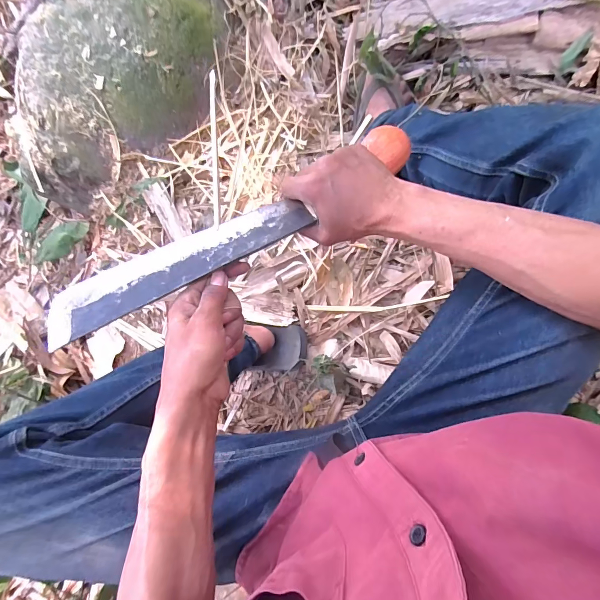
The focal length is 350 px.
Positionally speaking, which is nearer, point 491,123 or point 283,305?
point 491,123

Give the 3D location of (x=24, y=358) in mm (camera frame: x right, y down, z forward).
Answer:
(-680, 144, 860)

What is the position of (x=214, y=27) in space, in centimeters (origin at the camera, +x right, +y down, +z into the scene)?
(-16.7, -53.3, 68.0)

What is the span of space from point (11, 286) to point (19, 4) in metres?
1.169

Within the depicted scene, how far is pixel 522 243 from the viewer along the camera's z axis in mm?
261

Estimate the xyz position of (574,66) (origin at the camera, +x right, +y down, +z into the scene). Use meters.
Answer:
(0.438, -0.373, 0.556)

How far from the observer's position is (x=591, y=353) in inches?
12.34

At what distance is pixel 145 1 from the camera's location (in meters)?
0.640

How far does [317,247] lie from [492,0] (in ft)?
1.654

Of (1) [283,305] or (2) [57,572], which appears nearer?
(2) [57,572]

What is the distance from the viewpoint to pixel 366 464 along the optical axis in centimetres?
26.7

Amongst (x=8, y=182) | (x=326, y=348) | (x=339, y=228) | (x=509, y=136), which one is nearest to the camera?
(x=339, y=228)

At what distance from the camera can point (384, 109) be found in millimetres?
584

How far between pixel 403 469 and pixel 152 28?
813mm

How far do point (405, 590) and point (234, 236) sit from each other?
278 mm

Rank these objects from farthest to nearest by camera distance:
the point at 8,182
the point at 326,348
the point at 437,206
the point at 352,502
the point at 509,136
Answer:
1. the point at 8,182
2. the point at 326,348
3. the point at 509,136
4. the point at 437,206
5. the point at 352,502

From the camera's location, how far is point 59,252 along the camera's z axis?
2.726 ft

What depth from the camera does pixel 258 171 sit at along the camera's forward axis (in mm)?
696

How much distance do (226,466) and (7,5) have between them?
1.877 meters

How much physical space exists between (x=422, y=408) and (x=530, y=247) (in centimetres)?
18.4

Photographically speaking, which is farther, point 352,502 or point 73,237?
point 73,237

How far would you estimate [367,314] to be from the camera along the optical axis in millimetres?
619

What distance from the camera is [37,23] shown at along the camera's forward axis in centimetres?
67.6
